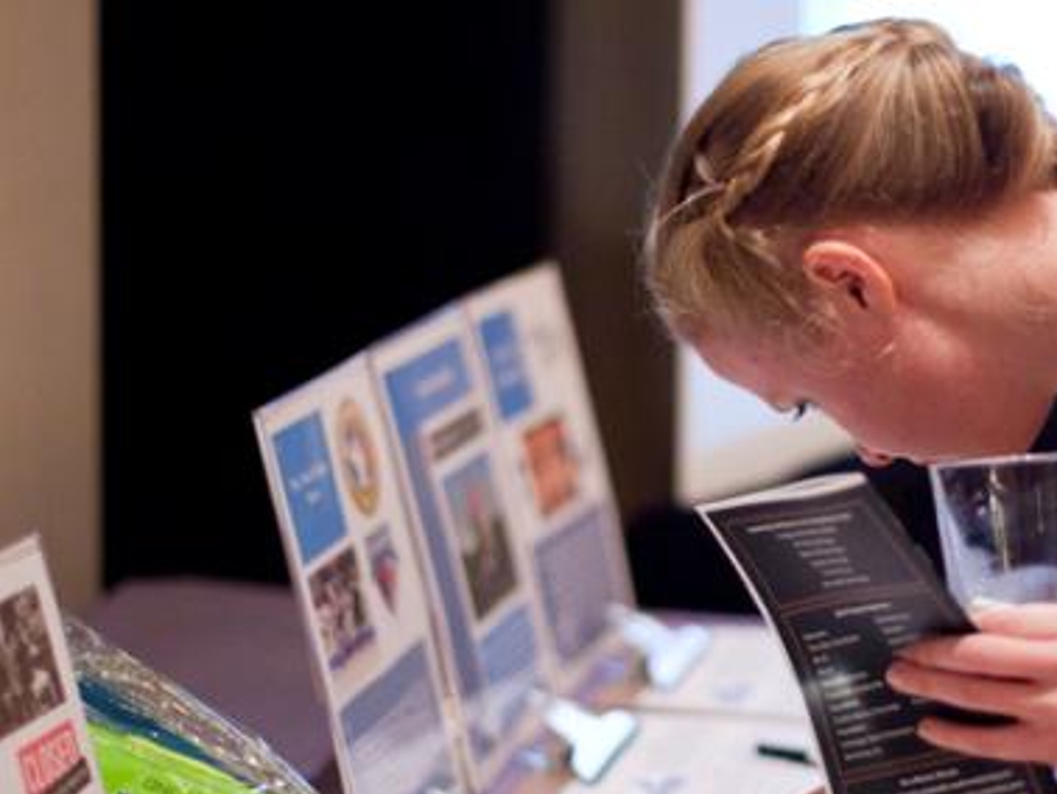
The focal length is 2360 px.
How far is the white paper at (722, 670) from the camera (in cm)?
214.5
